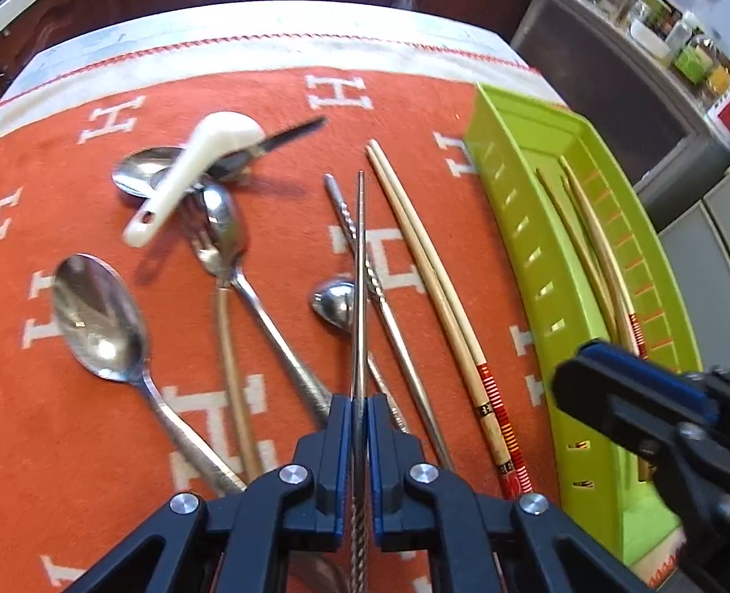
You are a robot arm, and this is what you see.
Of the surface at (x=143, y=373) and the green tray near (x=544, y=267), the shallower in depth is the surface at (x=143, y=373).
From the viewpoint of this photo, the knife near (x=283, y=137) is six inches away.
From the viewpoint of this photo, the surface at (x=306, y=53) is ten inches away.
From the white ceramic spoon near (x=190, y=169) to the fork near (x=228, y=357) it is four inches.
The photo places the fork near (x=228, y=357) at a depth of six inches.
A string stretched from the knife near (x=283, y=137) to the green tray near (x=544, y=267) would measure six inches.
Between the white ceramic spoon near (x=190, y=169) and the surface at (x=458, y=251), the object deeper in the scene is the surface at (x=458, y=251).
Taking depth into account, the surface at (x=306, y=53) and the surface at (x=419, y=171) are six inches apart.
